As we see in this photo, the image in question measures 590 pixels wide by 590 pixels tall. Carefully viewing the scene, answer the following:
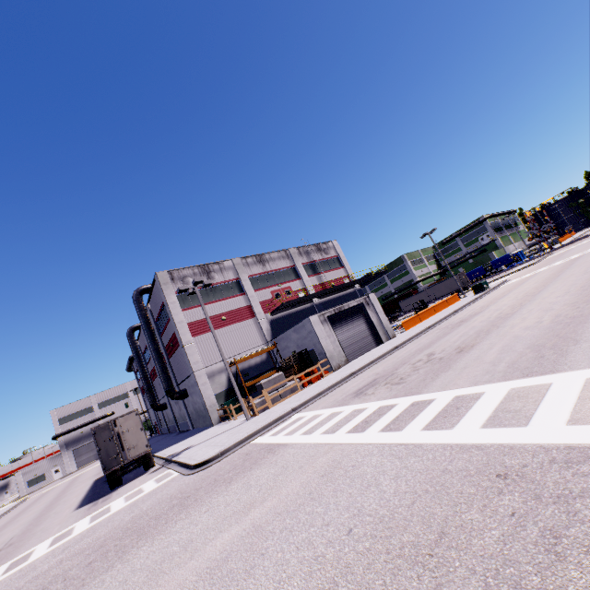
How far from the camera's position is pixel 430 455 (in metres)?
5.61

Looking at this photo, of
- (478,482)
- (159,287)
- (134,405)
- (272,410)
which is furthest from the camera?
(134,405)

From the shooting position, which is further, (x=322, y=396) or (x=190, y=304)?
(x=190, y=304)

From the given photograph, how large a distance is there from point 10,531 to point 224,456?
70.6 feet

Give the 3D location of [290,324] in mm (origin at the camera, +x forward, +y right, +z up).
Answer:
(33344, -469, -3282)

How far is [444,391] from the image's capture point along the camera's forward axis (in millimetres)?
8664

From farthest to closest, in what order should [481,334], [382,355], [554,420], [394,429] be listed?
[382,355] → [481,334] → [394,429] → [554,420]

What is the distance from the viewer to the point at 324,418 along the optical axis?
12.0 meters

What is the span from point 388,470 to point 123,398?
89.4 m

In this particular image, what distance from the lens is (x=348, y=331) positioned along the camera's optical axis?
26.8m

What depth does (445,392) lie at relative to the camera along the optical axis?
8.55 metres

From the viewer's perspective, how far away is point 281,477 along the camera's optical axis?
7883 millimetres

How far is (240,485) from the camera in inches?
346

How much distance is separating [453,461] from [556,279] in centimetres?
2120

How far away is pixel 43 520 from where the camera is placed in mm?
19266

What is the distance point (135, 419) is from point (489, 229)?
88.8 metres

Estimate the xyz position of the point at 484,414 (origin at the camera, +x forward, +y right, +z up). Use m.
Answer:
(6.22, 3.99, -2.52)

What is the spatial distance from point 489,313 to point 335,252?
25202 millimetres

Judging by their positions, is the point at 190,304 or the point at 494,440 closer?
the point at 494,440

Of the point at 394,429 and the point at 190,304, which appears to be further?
the point at 190,304

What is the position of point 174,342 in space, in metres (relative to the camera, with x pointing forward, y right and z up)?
(29.36, -11.97, -4.73)

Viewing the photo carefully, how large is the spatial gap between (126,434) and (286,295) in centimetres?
2046

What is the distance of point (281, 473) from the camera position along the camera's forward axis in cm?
820
